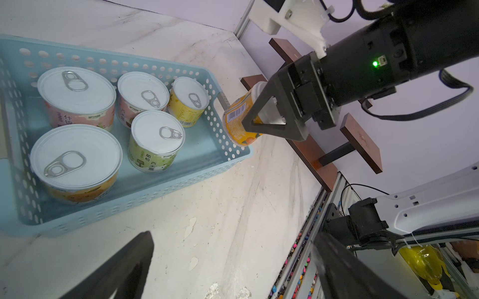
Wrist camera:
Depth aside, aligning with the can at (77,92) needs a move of 202 mm left and 50 mm up.
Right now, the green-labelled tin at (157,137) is 201 mm from the gripper tips.
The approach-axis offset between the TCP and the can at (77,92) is 159 mm.
